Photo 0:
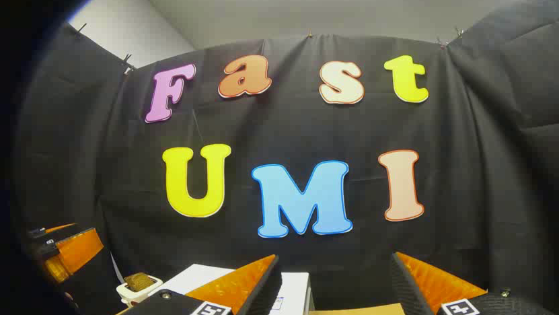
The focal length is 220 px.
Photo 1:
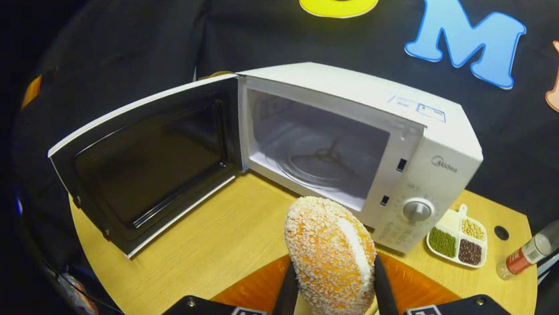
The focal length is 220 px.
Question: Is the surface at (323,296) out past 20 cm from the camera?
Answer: no

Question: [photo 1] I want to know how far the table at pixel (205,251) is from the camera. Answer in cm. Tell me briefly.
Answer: 32.3 cm or so.

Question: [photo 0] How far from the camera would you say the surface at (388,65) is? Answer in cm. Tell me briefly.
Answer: 77.6 cm from the camera.

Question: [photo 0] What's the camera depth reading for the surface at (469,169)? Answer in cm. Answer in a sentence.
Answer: It's about 57.5 cm away.

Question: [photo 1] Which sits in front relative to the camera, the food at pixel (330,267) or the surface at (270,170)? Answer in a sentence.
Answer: The food at pixel (330,267) is closest.

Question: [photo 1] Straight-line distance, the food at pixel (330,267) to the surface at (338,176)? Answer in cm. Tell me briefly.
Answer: Just about 32.6 cm.

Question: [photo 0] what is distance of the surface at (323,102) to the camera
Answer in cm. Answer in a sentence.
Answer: The camera is 79.8 cm from the surface at (323,102).

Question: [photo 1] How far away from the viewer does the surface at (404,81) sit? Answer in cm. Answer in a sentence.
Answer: It's 50.3 cm away.

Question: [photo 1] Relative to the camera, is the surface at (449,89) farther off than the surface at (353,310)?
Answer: yes

